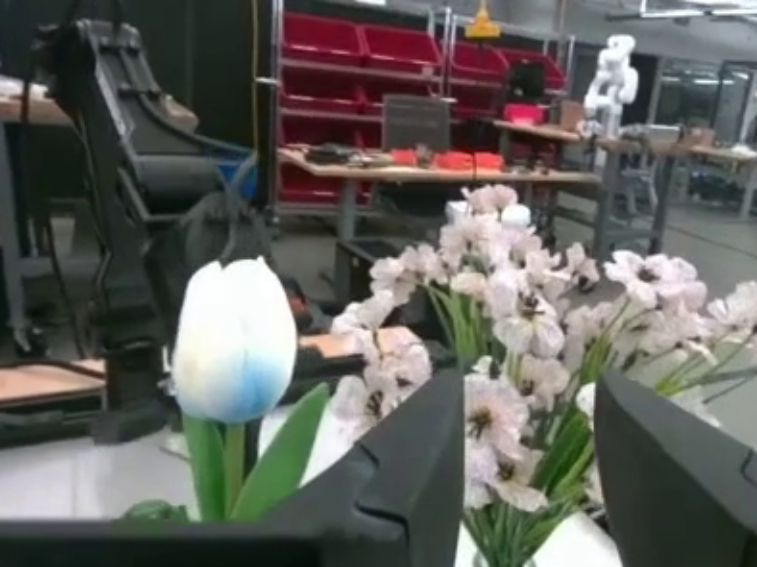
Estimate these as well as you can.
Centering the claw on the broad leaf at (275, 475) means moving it 2.5 in left and 1.9 in down.
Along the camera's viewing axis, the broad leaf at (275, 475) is 6.4 in out.
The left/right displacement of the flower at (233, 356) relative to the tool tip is 2.9 in left.
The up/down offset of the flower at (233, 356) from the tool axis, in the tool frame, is 0.8 in down.
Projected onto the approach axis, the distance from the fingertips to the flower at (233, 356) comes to 2.0 in.
